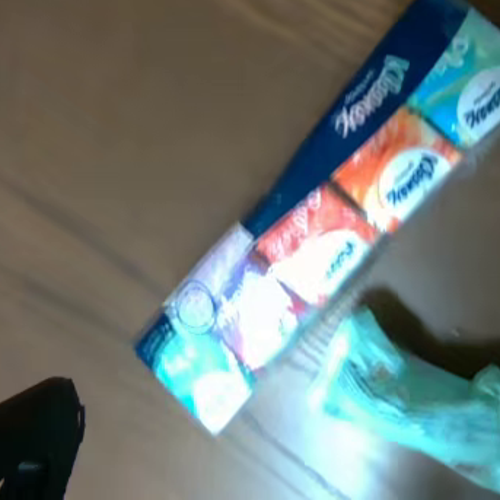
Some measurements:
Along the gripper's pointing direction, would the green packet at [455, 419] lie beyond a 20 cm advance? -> Nope.
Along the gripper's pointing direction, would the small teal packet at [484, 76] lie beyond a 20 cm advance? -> Nope.
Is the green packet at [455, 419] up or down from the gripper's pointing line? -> down
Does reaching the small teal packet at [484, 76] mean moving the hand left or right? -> right
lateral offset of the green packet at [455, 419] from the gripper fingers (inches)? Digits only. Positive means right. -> 3
